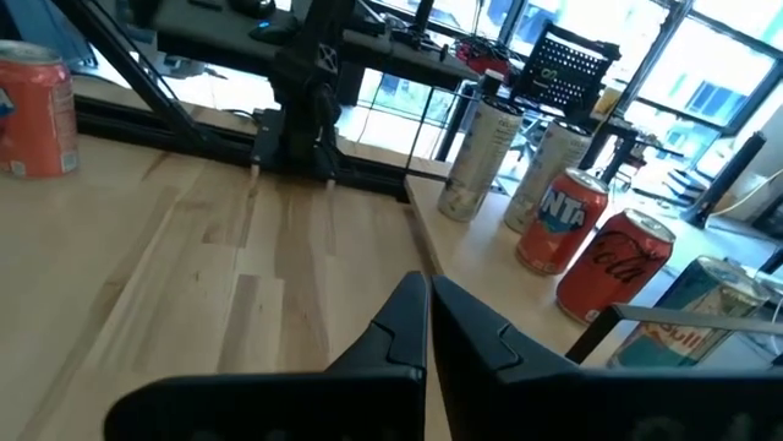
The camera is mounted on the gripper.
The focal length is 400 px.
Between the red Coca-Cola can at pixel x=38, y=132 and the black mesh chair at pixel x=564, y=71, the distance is 229.8 centimetres.
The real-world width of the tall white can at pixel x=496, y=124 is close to 5.3 centimetres.
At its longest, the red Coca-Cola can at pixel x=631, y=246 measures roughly 12.8 centimetres.
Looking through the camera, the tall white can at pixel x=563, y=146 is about 49.6 centimetres away.
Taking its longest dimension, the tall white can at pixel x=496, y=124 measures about 15.9 centimetres.
